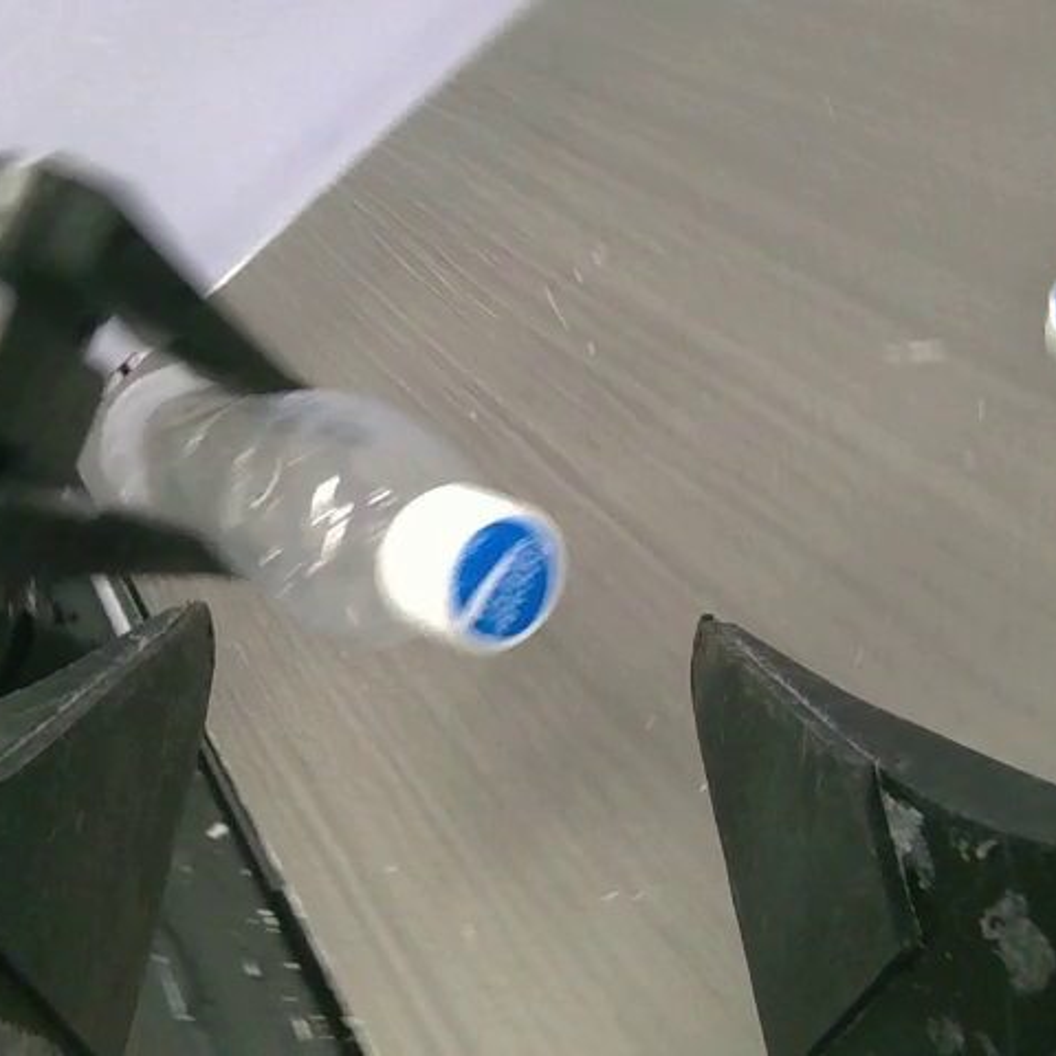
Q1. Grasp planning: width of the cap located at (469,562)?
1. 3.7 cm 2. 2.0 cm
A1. 1.

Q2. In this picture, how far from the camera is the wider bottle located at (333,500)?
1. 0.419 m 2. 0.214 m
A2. 2.

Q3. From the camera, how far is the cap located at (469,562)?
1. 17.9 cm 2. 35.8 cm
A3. 1.

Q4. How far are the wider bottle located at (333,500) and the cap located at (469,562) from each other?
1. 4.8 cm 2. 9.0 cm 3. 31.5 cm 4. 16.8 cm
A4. 1.

